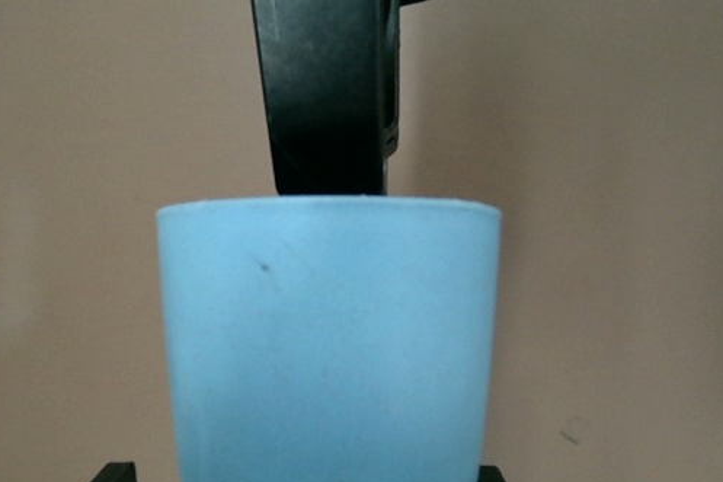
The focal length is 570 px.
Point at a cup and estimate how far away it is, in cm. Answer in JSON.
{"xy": [328, 319], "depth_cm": 10.6}
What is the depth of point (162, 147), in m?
0.581
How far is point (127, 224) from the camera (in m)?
0.592
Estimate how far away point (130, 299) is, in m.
0.598
